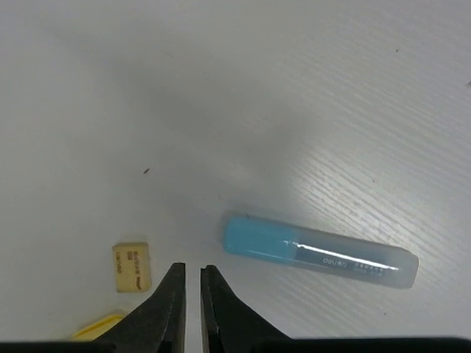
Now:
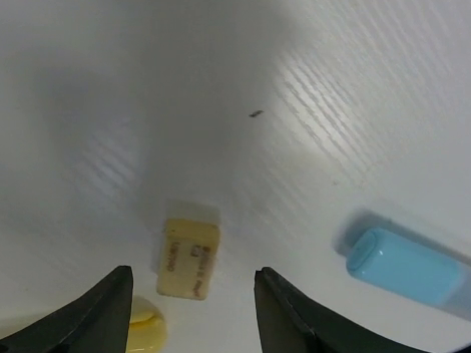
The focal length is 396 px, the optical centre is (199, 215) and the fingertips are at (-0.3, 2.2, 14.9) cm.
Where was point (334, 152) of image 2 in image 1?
[198, 182]
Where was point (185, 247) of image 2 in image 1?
[123, 254]
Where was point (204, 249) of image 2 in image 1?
[135, 253]
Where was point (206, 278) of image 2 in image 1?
[143, 274]
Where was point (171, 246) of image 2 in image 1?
[116, 255]
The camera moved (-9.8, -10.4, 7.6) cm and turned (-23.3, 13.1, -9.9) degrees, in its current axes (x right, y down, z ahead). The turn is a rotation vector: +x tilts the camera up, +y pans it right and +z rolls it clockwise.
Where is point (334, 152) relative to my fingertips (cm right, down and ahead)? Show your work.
Match in image 1: (198, 182)
Lens distortion: small
Corrected for the turn = (198, 182) rotated by (23.3, -13.1, 9.9) degrees = (121, -8)
Parallax in x = 121 - 334 = -213 px
Pixels from centre = 121 - 199 = -78 px
Depth = (focal length * move right - pixels from centre * move ahead) / parallax = (396 * (-9.8) - (-78) * 7.6) / (-213) = (-3880.8 - (-592.8)) / (-213) = -3288 / (-213) = 15.4 cm
Right of the camera = (x - centre x) * depth / focal length = (334 - 199) * 15.4 / 396 = 5.2 cm
Down from the camera = (y - centre y) * depth / focal length = (152 - 215) * 15.4 / 396 = -2.5 cm
Offset = (right, down, depth) - fingertips = (5.2, -2.5, 15.4) - (-0.3, 2.2, 14.9) = (5.5, -4.7, 0.5) cm
Between the fingers? no
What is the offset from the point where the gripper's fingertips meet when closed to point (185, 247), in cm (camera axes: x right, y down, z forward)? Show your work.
Match in image 1: (123, 254)
Lens distortion: small
Corrected for the turn = (123, 254) rotated by (23.3, -13.1, 9.9) degrees = (24, 61)
Parallax in y = 61 - 247 = -186 px
Pixels from centre = 61 - 215 = -154 px
Depth = (focal length * move down - pixels from centre * move ahead) / parallax = (396 * (-10.4) - (-154) * 7.6) / (-186) = (-4118.4 - (-1170.4)) / (-186) = -2948 / (-186) = 15.8 cm
Right of the camera = (x - centre x) * depth / focal length = (185 - 199) * 15.8 / 396 = -0.6 cm
Down from the camera = (y - centre y) * depth / focal length = (247 - 215) * 15.8 / 396 = 1.3 cm
Offset = (right, down, depth) - fingertips = (-0.6, 1.3, 15.8) - (-0.3, 2.2, 14.9) = (-0.3, -0.9, 0.9) cm
Between the fingers? maybe
